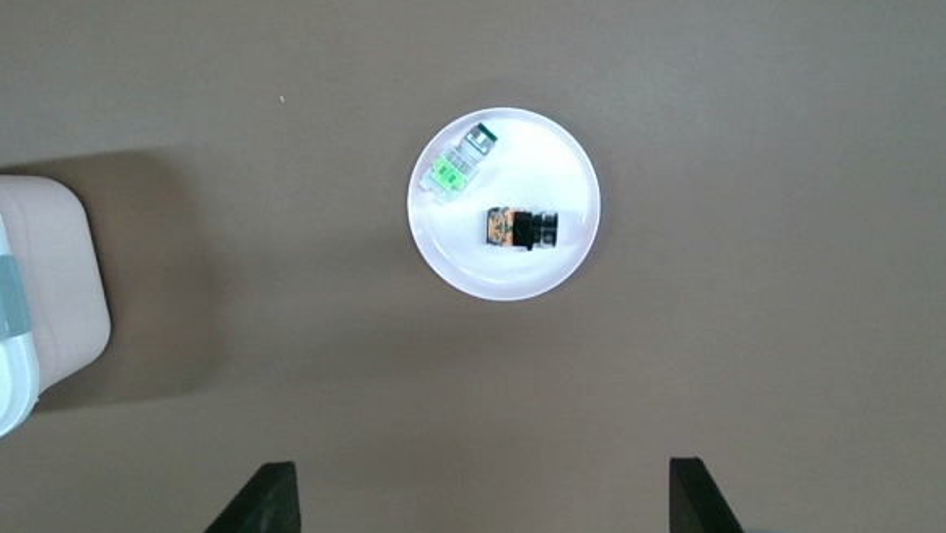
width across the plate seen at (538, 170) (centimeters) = 18.5
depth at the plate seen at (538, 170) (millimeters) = 610
